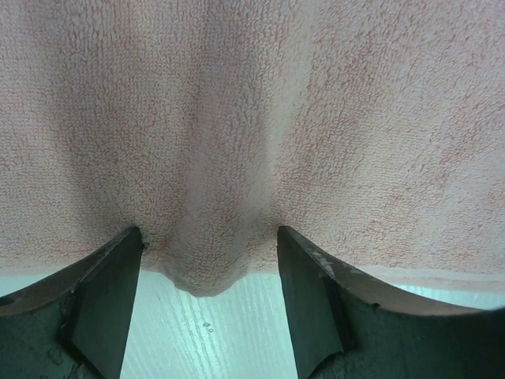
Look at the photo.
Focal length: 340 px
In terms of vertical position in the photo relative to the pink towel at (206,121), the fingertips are further down.
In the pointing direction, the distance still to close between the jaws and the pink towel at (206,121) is 1.3 centimetres.
